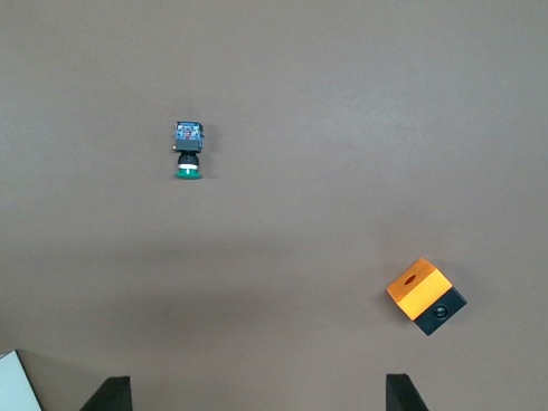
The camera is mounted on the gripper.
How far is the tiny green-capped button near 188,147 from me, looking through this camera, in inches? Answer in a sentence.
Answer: Measured from the camera, the tiny green-capped button near 188,147 is 24 in away.
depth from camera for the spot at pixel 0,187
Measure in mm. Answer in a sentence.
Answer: Seen from the camera, the spot at pixel 0,187 lies at a depth of 672 mm.
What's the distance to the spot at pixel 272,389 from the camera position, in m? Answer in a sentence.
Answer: The spot at pixel 272,389 has a depth from the camera of 0.67 m.
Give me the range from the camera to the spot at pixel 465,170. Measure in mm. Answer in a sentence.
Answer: The range from the camera to the spot at pixel 465,170 is 628 mm.
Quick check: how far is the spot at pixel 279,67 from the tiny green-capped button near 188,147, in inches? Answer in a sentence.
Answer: The distance from the spot at pixel 279,67 to the tiny green-capped button near 188,147 is 7 in.
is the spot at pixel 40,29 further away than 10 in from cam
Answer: Yes
